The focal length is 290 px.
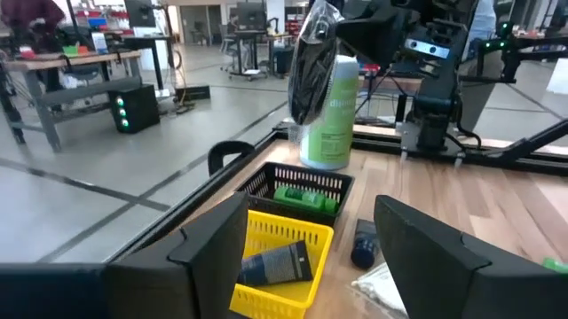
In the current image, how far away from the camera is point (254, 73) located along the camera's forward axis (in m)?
5.706

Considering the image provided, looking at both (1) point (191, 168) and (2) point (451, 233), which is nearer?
(2) point (451, 233)

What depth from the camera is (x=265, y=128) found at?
3.332m

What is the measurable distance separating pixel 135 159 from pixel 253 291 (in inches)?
107.05

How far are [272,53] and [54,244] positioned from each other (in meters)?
4.989

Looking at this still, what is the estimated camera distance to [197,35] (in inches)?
213.91

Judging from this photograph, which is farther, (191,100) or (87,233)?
(191,100)

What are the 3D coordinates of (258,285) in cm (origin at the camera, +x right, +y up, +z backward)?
(-3.0, -13.8, -31.8)

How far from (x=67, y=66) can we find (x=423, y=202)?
3482 millimetres

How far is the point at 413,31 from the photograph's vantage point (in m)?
0.307

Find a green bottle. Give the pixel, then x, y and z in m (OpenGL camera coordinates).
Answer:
(301, 197), at (0.024, -0.055, -0.447)

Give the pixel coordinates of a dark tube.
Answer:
(276, 265)

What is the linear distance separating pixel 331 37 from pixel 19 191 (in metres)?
2.786

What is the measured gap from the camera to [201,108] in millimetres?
4135

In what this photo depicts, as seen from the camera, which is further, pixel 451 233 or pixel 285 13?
pixel 285 13

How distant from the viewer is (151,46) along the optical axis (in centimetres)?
370.6

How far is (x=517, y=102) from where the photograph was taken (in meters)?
3.880

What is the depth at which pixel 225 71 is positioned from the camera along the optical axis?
231.43 inches

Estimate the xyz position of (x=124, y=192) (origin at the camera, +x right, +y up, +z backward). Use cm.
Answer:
(-118.5, -22.8, -210.3)
